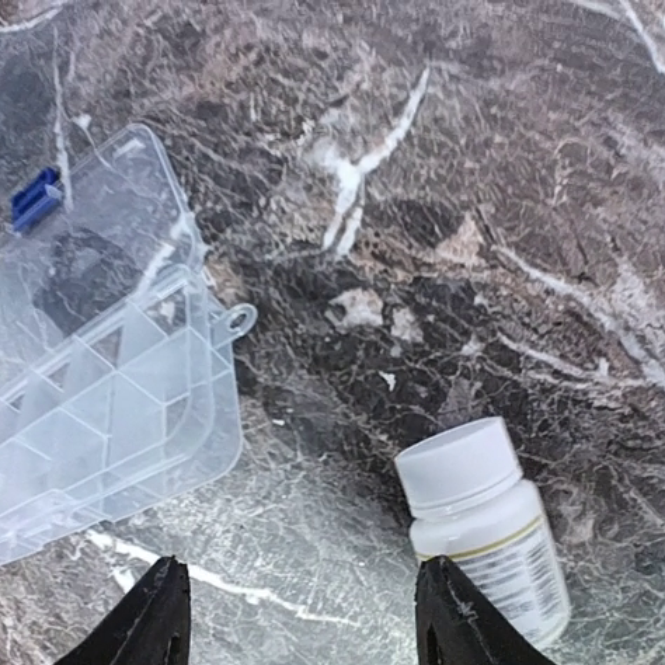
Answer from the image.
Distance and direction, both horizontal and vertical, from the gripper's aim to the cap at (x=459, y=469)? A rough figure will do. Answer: The offset is 3 cm right and 2 cm up.
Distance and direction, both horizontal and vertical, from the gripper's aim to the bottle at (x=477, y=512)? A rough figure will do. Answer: The offset is 4 cm right and 1 cm up.
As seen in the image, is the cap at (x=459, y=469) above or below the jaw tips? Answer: The cap at (x=459, y=469) appears above the jaw tips in the image.
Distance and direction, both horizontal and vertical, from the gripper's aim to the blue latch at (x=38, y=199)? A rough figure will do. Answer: The offset is 11 cm left and 6 cm up.
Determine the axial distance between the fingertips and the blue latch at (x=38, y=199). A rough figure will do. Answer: I'd say 12 cm.
